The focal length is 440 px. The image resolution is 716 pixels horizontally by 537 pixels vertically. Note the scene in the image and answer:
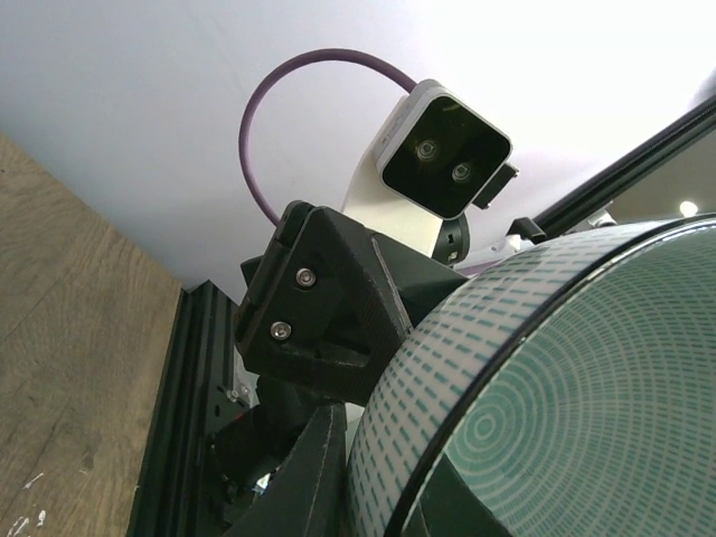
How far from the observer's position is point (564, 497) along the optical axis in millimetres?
126

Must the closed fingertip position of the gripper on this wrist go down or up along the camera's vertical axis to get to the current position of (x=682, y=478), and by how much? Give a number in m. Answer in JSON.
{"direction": "down", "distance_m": 0.020}

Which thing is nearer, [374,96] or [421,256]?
[421,256]

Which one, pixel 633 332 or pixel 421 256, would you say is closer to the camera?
pixel 633 332

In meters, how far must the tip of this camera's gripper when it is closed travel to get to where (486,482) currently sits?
0.06

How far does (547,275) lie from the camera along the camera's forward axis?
6.7 centimetres

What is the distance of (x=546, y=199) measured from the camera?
79.1 cm

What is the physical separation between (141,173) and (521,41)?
0.56m

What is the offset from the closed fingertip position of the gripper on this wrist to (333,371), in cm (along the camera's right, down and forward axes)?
(-0.9, -0.4, 4.0)

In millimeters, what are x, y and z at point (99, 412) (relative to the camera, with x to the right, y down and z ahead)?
(-221, 117, 364)

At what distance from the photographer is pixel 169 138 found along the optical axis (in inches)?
22.26

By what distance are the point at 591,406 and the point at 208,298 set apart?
1.969 ft

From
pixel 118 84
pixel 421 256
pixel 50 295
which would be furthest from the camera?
pixel 118 84

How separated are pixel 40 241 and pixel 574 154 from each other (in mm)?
775

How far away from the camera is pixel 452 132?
0.17m

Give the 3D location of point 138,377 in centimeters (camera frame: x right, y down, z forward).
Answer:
(-22.2, 10.4, 43.1)

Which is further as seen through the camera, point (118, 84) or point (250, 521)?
point (118, 84)

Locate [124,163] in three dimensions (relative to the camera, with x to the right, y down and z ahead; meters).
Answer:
(-0.310, -0.141, 0.566)

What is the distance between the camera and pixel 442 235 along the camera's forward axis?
0.27 meters

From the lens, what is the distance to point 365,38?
568 millimetres

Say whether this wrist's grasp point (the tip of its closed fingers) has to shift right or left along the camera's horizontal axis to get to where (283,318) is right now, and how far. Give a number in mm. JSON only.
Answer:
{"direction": "left", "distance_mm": 30}

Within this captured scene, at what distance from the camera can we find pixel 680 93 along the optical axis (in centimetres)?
73.5

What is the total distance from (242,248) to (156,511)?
1.287ft

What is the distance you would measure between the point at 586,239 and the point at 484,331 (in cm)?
2.5

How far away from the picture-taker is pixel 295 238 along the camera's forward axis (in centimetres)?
17.8

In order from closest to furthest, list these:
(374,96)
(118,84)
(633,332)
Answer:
1. (633,332)
2. (118,84)
3. (374,96)

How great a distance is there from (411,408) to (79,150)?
62.2cm
